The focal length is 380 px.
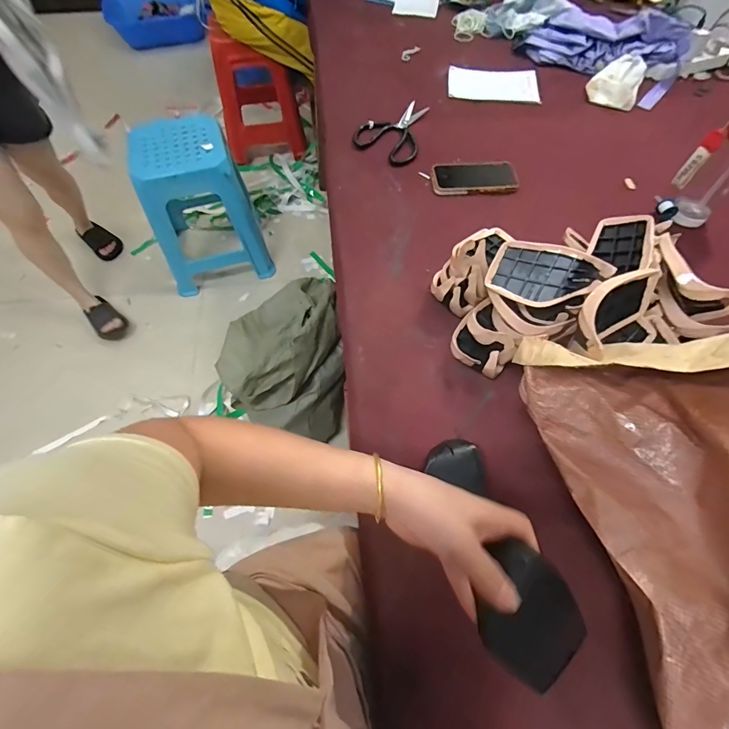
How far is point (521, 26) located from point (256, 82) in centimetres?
123.3

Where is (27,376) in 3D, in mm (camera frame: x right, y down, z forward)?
(-1151, 40, 1313)

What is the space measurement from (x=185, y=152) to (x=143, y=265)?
0.58m

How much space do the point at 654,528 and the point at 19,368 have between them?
1705mm

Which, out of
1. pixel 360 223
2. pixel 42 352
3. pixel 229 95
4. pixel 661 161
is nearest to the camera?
pixel 360 223

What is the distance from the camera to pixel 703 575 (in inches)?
13.77

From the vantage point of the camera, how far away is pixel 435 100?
0.88m

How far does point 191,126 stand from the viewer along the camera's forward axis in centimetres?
121.8

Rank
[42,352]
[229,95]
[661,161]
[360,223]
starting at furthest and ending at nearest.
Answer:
1. [229,95]
2. [42,352]
3. [661,161]
4. [360,223]

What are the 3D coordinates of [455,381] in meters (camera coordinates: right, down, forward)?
(0.135, 0.025, 0.569)

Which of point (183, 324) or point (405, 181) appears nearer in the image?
point (405, 181)

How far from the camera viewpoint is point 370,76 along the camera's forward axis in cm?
91.6

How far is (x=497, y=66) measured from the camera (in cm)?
100.5

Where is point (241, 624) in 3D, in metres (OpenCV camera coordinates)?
(-0.057, 0.120, 0.178)

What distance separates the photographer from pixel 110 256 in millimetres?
1594

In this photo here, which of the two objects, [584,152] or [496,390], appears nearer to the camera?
[496,390]

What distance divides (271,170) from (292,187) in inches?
6.99

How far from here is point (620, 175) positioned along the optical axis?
798 mm

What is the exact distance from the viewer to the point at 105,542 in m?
0.15

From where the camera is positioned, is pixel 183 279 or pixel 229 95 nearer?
pixel 183 279

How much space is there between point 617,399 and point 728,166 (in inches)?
21.49

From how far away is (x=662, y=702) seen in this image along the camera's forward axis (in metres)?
0.33

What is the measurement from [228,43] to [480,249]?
1.64m
